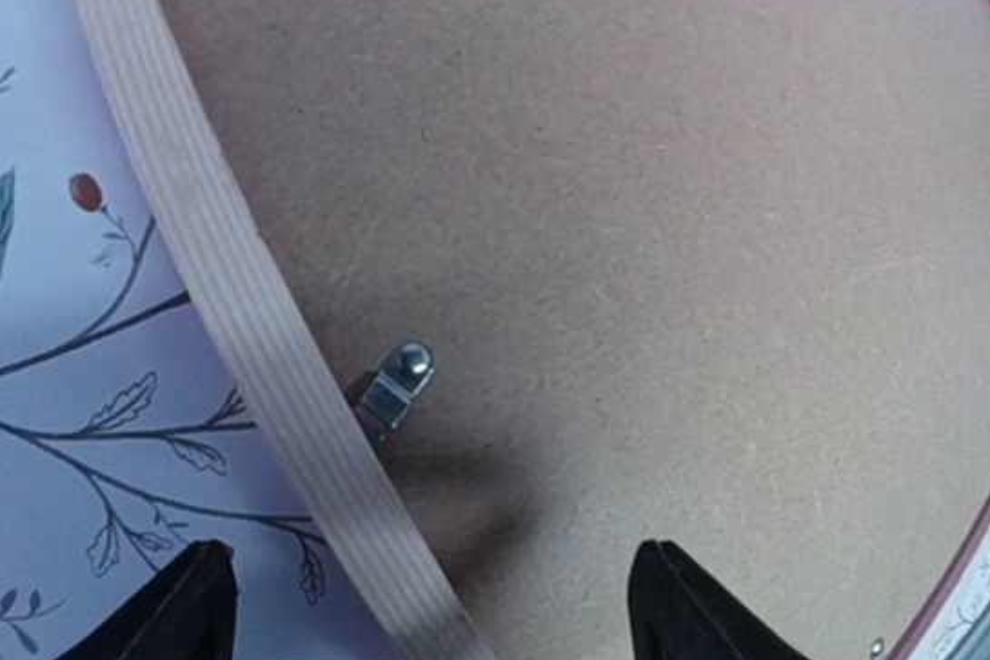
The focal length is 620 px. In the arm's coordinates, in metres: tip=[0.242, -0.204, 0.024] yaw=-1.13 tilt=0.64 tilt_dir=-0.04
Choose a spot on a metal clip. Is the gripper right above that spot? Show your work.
Metal clip: pixel (382, 404)
Spot straight below the gripper: (425, 570)
Gap right in the picture ≈ -0.005 m
Gap up in the picture ≈ 0.029 m
Picture right, in the arm's axes = (cos(yaw), sin(yaw)) = (cos(-1.13), sin(-1.13)) = (0.427, -0.904)
Picture up, in the arm's axes = (-sin(yaw), cos(yaw)) = (0.904, 0.427)
Move = gap right × picture right + gap up × picture up = -0.005 × (0.427, -0.904) + 0.029 × (0.904, 0.427) = (0.024, 0.017) m
Goal = tip + move = (0.242, -0.204) + (0.024, 0.017) = (0.266, -0.187) m
Length of the move = √(0.024² + 0.017²) = 0.029 m
Lined up (within 0.02 m)? 0.029 ≥ 0.02, so no
